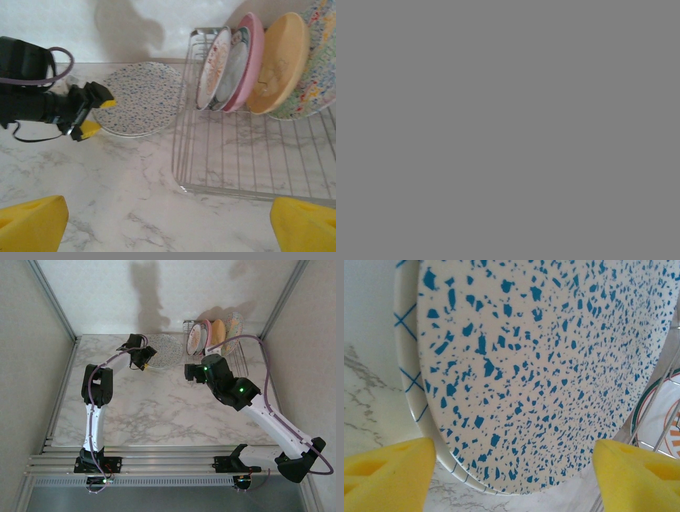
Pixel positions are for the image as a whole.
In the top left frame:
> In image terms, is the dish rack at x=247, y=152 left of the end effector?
No
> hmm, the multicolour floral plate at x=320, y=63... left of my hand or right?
Hmm, right.
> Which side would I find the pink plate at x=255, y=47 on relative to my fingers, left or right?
I'm going with right.
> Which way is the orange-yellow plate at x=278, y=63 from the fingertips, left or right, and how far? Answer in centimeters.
Close to 20.8 cm right.
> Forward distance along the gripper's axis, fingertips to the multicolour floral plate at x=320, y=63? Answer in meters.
0.312 m in the pointing direction.
